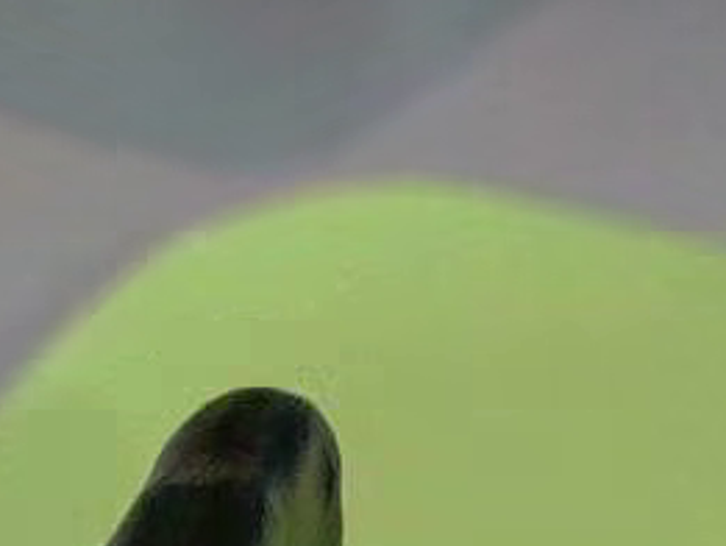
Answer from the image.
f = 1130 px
What's the z-distance of the spot at 493,82 from the camera?
[A] 8.0in
[B] 14.6in
B

Say how far the spot at 226,224 is from the spot at 493,82.
[A] 3.2in
[B] 5.3in
B

How far is the spot at 293,444 from me, looking through this camera?
[A] 7.2in
[B] 3.5in
B

What's the as-the-crow-flies distance from the spot at 293,472 to the spot at 593,51?
[A] 7.0in
[B] 13.6in
B

Is the spot at 140,143 out past 30in from the camera?
[A] Yes
[B] No
B

